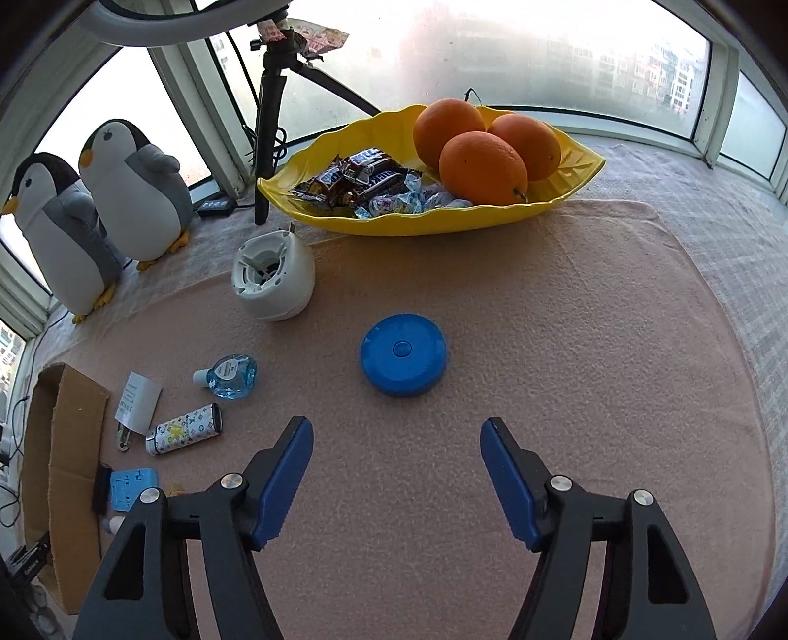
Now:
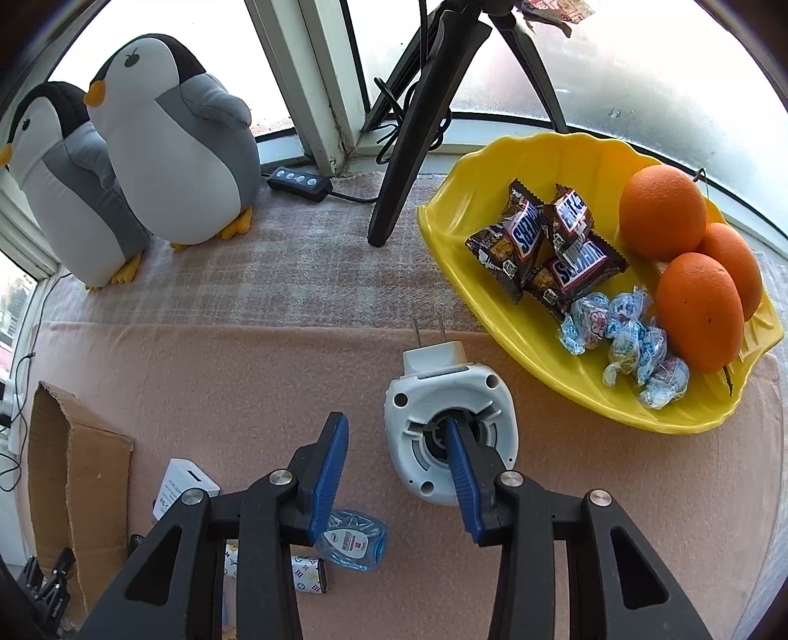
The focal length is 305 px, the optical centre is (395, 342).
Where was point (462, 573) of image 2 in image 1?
[313, 390]
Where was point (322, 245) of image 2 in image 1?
[230, 234]
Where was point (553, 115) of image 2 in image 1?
[366, 110]
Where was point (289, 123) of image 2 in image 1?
[208, 172]
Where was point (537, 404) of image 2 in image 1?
[355, 266]
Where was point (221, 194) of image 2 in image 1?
[168, 218]
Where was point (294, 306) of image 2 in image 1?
[213, 269]
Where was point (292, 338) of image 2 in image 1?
[210, 283]
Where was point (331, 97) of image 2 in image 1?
[227, 146]
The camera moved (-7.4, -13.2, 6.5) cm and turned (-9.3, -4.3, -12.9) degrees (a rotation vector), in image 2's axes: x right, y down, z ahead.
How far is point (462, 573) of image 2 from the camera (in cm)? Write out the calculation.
Match in image 1: (313, 390)
Lens distortion: too large to triangulate
Depth ≈ 12.4 cm
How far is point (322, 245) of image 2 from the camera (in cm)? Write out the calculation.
Match in image 1: (230, 234)
Lens distortion: too large to triangulate
Depth ≈ 21.2 cm
